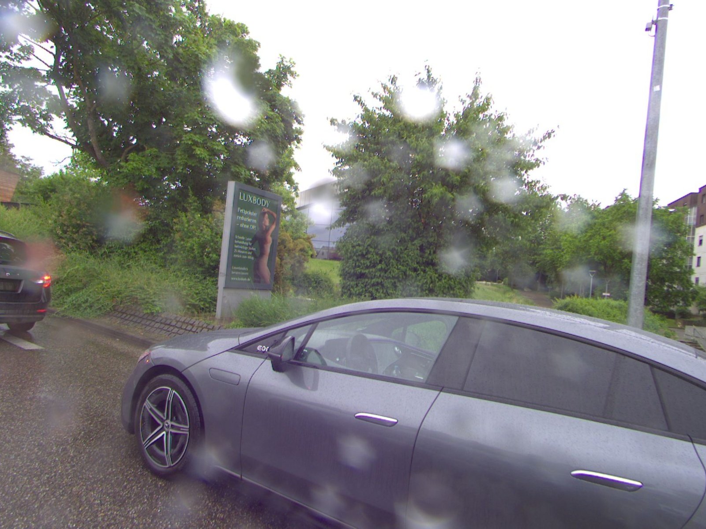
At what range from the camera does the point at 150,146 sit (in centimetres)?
1163

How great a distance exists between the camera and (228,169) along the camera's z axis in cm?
1127

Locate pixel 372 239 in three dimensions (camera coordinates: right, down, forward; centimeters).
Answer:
(34, -44, 786)

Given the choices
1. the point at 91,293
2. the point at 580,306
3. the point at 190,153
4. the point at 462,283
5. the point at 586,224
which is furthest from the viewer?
the point at 586,224

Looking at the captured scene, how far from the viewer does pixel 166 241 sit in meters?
10.9

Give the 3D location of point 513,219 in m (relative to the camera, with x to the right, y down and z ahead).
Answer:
(2.52, -0.68, 6.94)

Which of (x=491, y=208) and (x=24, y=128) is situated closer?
(x=491, y=208)

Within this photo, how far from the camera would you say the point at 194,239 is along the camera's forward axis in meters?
9.92

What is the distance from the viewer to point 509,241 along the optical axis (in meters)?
7.49

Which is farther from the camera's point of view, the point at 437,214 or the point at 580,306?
the point at 580,306

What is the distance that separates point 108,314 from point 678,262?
42.2 meters

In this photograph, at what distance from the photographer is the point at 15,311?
5.67 m

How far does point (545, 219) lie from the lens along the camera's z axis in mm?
7757

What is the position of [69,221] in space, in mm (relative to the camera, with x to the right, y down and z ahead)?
(-7426, -1089, 11207)

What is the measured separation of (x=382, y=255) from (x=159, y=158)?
677cm

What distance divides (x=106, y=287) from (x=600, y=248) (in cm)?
3930

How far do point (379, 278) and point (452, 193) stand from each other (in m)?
1.80

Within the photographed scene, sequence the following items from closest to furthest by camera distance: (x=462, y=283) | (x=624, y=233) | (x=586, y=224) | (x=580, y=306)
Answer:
(x=462, y=283)
(x=580, y=306)
(x=624, y=233)
(x=586, y=224)

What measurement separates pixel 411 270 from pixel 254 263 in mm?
3209

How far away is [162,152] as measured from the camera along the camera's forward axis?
11.7m

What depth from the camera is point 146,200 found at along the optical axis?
11139 millimetres

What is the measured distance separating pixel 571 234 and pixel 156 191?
4730 centimetres

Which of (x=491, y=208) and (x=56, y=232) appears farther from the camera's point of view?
(x=56, y=232)
